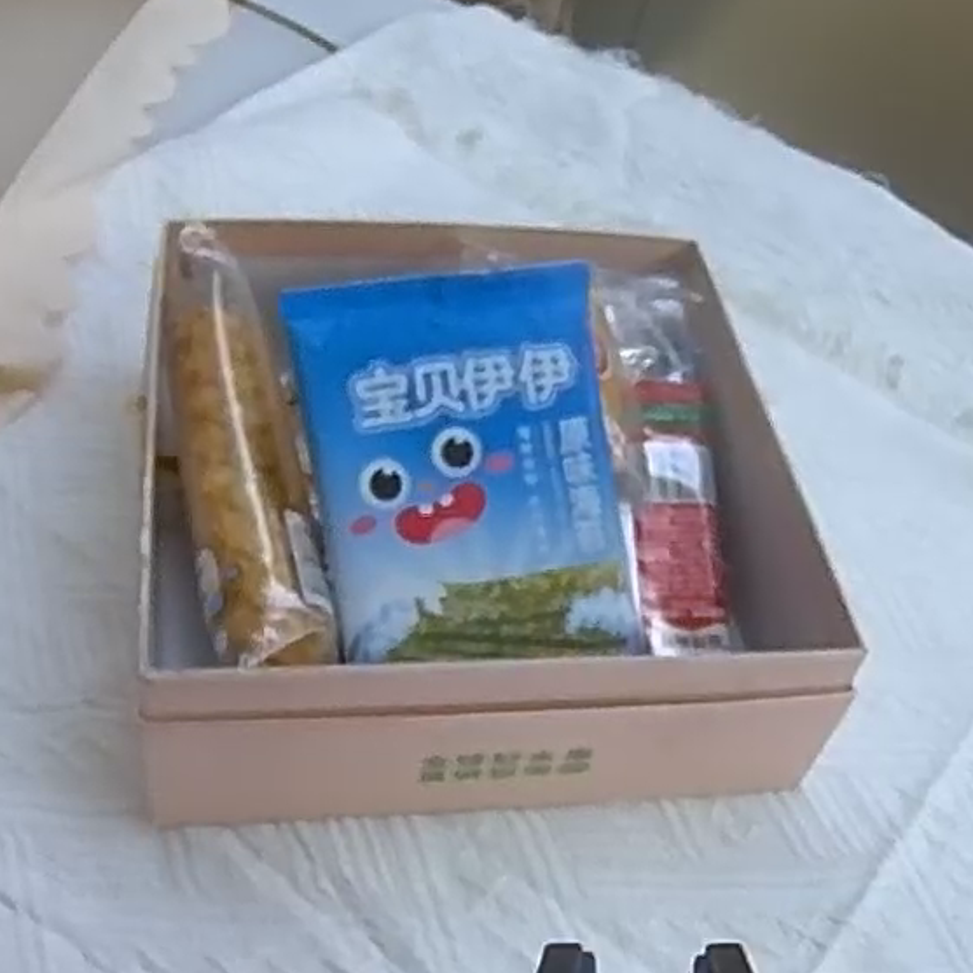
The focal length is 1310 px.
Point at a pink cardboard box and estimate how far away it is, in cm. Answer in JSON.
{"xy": [563, 731], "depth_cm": 35.9}
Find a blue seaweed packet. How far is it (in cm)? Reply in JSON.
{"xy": [448, 392], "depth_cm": 36.8}
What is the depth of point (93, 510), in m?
0.419
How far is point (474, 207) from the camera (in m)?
0.572
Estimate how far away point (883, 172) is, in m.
1.001
